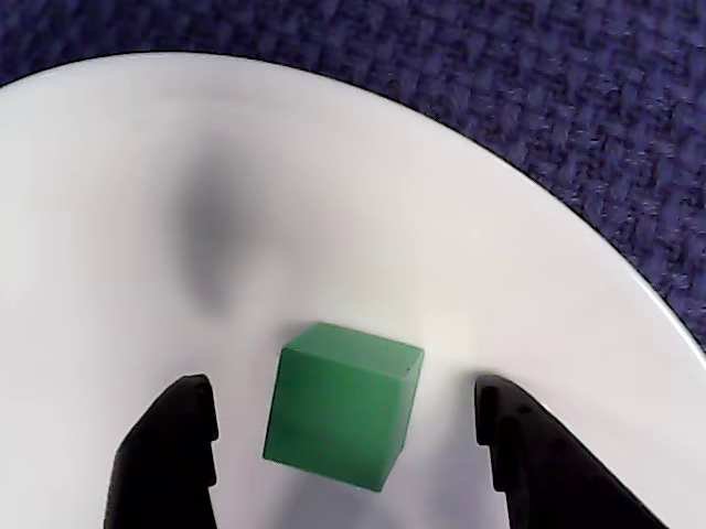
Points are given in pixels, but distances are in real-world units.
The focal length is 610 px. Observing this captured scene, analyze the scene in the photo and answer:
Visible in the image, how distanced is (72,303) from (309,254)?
0.185 feet

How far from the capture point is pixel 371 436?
0.301 feet

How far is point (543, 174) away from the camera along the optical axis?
0.340ft

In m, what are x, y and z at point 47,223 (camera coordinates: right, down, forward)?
(-0.074, -0.008, 0.108)

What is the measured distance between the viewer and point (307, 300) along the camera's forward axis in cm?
11.4

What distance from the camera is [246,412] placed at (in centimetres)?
11.7

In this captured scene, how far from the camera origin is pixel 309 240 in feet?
0.362

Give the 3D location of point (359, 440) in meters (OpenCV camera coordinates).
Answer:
(-0.006, 0.028, 0.092)

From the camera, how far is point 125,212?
111 millimetres

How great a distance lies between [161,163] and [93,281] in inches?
1.23

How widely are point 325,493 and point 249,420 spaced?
22 mm

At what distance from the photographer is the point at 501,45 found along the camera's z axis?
10.0 centimetres

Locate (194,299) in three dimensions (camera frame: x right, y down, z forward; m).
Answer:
(-0.041, 0.008, 0.116)

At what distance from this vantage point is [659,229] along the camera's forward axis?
0.099 metres

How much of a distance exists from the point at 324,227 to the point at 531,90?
44mm

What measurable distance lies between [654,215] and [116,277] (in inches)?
4.18

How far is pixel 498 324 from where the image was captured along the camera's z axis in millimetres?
106
